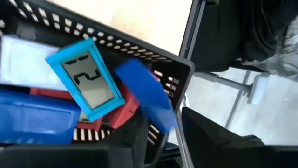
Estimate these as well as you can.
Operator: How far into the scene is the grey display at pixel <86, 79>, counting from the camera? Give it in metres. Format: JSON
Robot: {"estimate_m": 0.112}
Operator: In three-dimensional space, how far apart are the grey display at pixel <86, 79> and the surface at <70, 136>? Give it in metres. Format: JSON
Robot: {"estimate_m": 0.052}
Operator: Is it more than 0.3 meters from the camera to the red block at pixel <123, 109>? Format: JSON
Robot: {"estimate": false}
